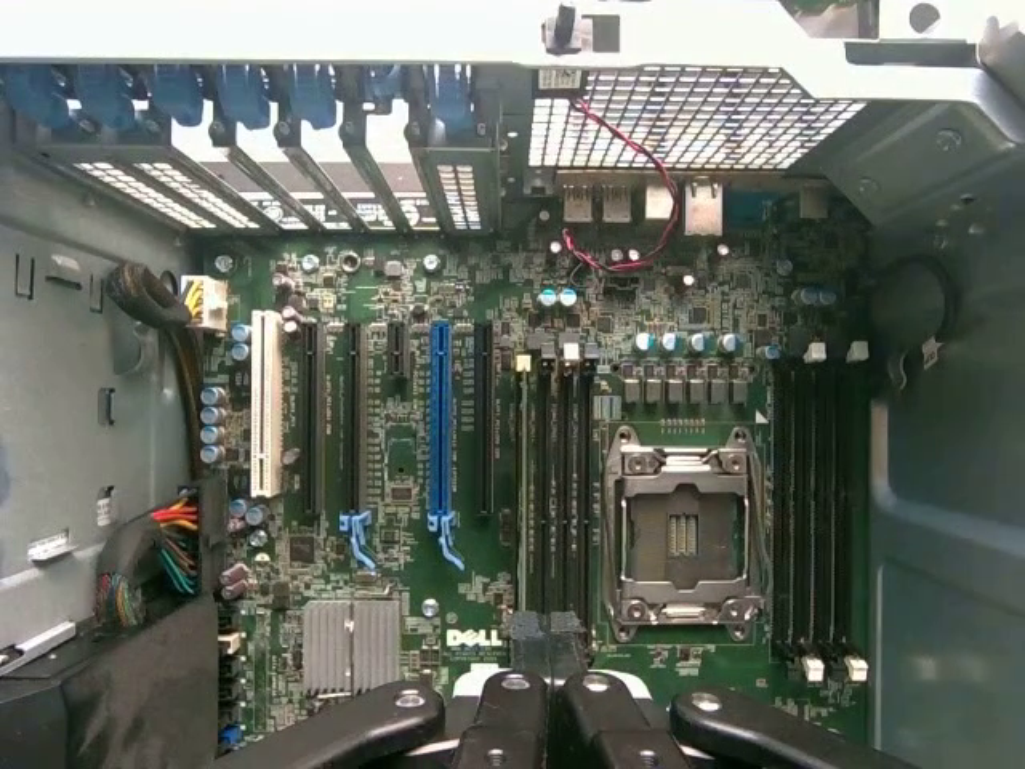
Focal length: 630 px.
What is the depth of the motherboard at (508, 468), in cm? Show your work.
Actual size ≈ 31.3 cm
Edge pixels: (218, 468), (864, 468)
Size in pixels = 864 - 218 = 646 px
Distance from the camera = focal length × actual size / size in pixels = 630 × 31.3 / 646 = 30.5 cm
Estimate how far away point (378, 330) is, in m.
0.304
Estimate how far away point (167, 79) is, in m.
0.181
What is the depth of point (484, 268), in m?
0.305
